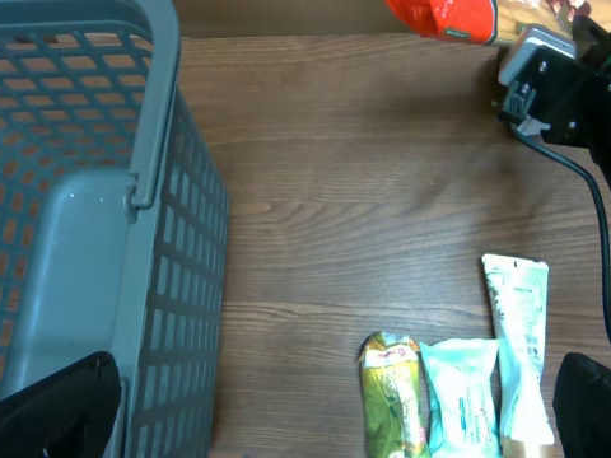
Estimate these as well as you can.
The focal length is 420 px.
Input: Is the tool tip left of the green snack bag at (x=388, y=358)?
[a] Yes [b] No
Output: [a]
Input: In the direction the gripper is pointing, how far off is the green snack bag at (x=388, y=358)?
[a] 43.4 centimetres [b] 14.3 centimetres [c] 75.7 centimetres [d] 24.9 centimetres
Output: [d]
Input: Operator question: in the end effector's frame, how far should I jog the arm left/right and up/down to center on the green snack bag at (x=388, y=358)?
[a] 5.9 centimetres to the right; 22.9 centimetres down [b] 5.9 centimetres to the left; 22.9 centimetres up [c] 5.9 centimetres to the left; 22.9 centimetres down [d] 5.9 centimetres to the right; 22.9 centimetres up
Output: [a]
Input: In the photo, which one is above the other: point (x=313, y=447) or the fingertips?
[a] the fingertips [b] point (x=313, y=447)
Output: [a]
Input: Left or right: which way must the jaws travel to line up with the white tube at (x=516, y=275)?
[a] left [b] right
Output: [b]
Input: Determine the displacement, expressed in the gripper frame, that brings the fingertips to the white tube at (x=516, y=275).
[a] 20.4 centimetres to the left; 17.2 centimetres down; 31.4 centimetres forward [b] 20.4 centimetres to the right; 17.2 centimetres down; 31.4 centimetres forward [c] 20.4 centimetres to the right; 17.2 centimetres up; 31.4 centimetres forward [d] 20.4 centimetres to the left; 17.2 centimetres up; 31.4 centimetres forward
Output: [b]
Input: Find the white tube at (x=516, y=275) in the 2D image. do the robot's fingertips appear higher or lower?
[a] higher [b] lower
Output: [b]
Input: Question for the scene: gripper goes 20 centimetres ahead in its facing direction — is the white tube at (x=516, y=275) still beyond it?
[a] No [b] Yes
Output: [b]
